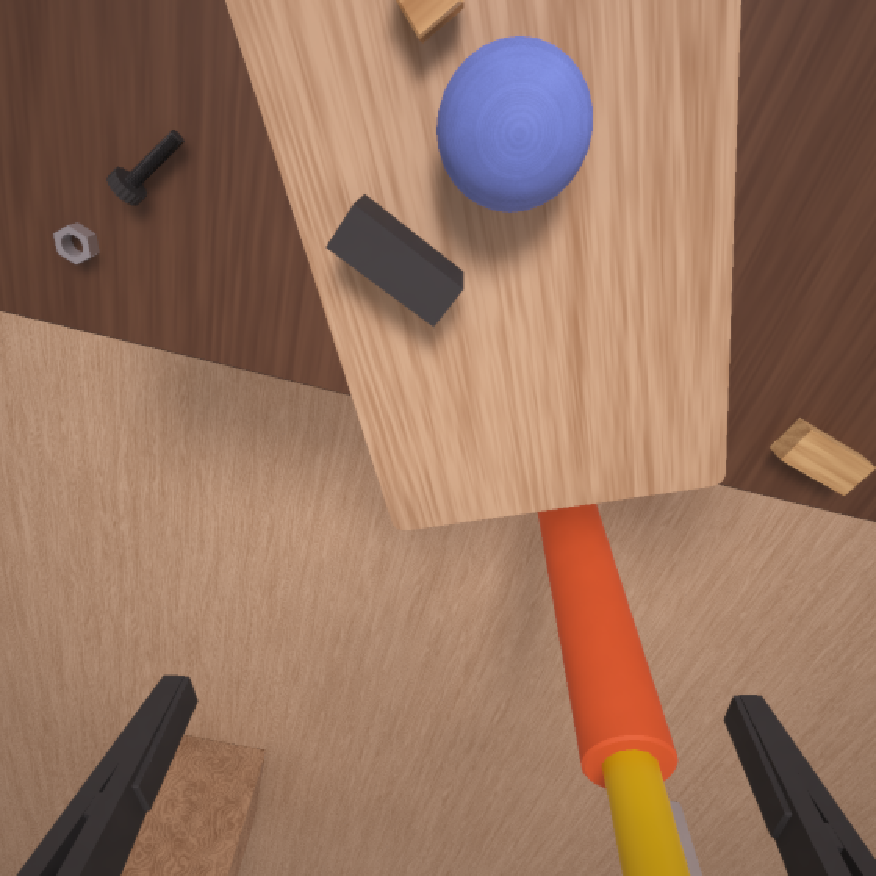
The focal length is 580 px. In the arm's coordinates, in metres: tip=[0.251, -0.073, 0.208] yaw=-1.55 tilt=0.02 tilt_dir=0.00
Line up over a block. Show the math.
Block: pixel (398, 260)
Going straight down, the gripper lands at: (463, 298)
Offset right in the image: about -0.035 m
Offset up in the image: about 0.032 m
Image right, in the arm's axes = (cos(yaw), sin(yaw)) = (cos(-1.55), sin(-1.55)) = (0.021, -1.000)
Image up, in the arm's axes = (-sin(yaw), cos(yaw)) = (1.000, 0.021)
Move = offset right * image right + offset up * image up = -0.035 * (0.021, -1.000) + 0.032 * (1.000, 0.021) = (0.031, 0.036) m
Goal = tip + move = (0.251, -0.073) + (0.031, 0.036) = (0.282, -0.037) m
Length of the move = sqrt(0.031^2 + 0.036^2) = 0.048 m
Lined up before the move (within 0.02 m)? 0.048 >= 0.02, so no
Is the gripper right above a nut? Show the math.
Nut: pixel (68, 246)
Going straight down, the gripper lands at: (463, 298)
Offset right in the image: about -0.234 m
Offset up in the image: about 0.032 m
Image right, in the arm's axes = (cos(yaw), sin(yaw)) = (cos(-1.55), sin(-1.55)) = (0.021, -1.000)
Image up, in the arm's axes = (-sin(yaw), cos(yaw)) = (1.000, 0.021)
Move = offset right * image right + offset up * image up = -0.234 * (0.021, -1.000) + 0.032 * (1.000, 0.021) = (0.027, 0.235) m
Goal = tip + move = (0.251, -0.073) + (0.027, 0.235) = (0.278, 0.162) m
Length of the move = sqrt(0.027^2 + 0.235^2) = 0.237 m
Lined up (within 0.02 m)? 0.237 >= 0.02, so no
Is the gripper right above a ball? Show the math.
Ball: pixel (515, 124)
Going straight down, the gripper lands at: (463, 298)
Offset right in the image: about 0.020 m
Offset up in the image: about 0.096 m
Image right, in the arm's axes = (cos(yaw), sin(yaw)) = (cos(-1.55), sin(-1.55)) = (0.021, -1.000)
Image up, in the arm's axes = (-sin(yaw), cos(yaw)) = (1.000, 0.021)
Move = offset right * image right + offset up * image up = 0.020 * (0.021, -1.000) + 0.096 * (1.000, 0.021) = (0.096, -0.018) m
Goal = tip + move = (0.251, -0.073) + (0.096, -0.018) = (0.347, -0.091) m
Length of the move = sqrt(0.096^2 + (-0.018)^2) = 0.098 m
Lined up (within 0.02 m)? 0.098 >= 0.02, so no
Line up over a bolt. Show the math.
Bolt: pixel (143, 171)
Going straight down, the gripper lands at: (463, 298)
Offset right in the image: about -0.174 m
Offset up in the image: about 0.073 m
Image right, in the arm's axes = (cos(yaw), sin(yaw)) = (cos(-1.55), sin(-1.55)) = (0.021, -1.000)
Image up, in the arm's axes = (-sin(yaw), cos(yaw)) = (1.000, 0.021)
Move = offset right * image right + offset up * image up = -0.174 * (0.021, -1.000) + 0.073 * (1.000, 0.021) = (0.069, 0.176) m
Goal = tip + move = (0.251, -0.073) + (0.069, 0.176) = (0.320, 0.103) m
Length of the move = sqrt(0.069^2 + 0.176^2) = 0.189 m
Lined up before the move (within 0.02 m)? 0.189 >= 0.02, so no
